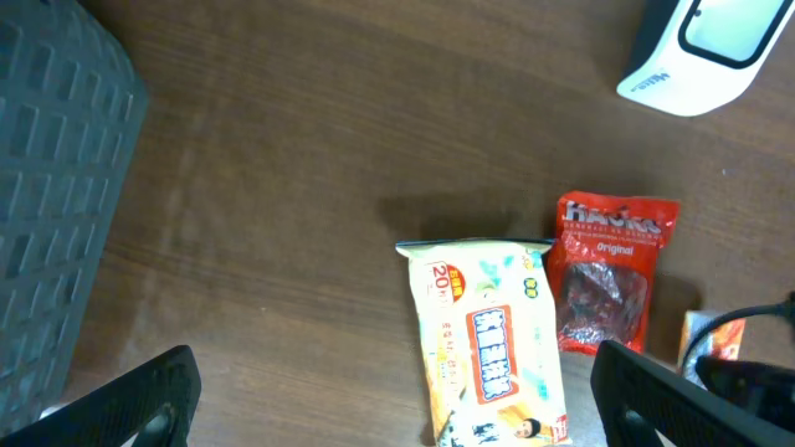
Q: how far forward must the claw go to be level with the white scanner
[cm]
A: 28.8 cm
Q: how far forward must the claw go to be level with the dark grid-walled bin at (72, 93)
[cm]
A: 17.6 cm
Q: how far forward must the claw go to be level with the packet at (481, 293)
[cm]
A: 21.1 cm
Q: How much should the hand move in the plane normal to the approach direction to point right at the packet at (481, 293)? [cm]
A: right by 7.1 cm / down by 13.1 cm
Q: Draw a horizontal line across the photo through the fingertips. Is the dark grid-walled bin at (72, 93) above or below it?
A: above
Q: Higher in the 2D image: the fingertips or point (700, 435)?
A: the fingertips
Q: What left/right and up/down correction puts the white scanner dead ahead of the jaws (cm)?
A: right by 25.0 cm / up by 6.3 cm
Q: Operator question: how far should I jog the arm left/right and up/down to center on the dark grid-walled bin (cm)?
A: left by 19.3 cm / up by 3.8 cm
